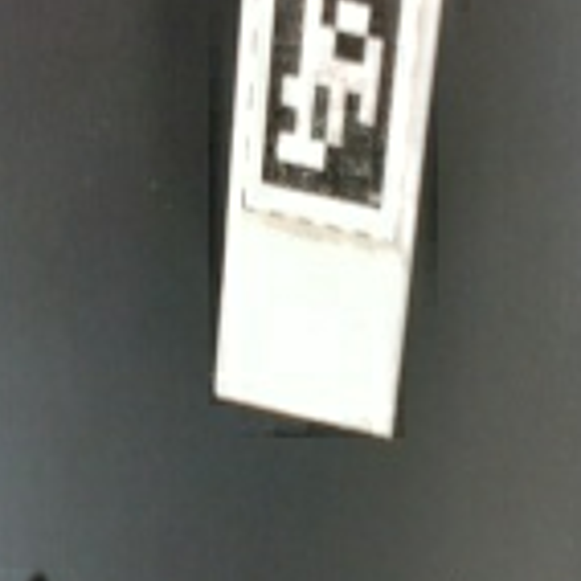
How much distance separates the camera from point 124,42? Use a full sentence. The camera's distance to point 124,42 comes out to 129 millimetres.
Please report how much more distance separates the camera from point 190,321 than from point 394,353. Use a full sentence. From the camera, point 190,321 is more distant than point 394,353 by 29 millimetres.
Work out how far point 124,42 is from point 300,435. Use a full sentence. The 3D distance between point 124,42 and point 300,435 comes to 60 millimetres.
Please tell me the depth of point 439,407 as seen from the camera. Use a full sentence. The camera depth at point 439,407 is 143 millimetres.
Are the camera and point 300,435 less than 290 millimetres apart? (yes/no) Yes.
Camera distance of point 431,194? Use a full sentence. From the lens, point 431,194 is about 136 millimetres away.
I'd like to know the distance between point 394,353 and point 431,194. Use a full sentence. A string stretched from point 394,353 to point 431,194 would measure 34 millimetres.
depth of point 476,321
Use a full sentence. Along the camera's viewing axis, point 476,321 is 140 millimetres out.
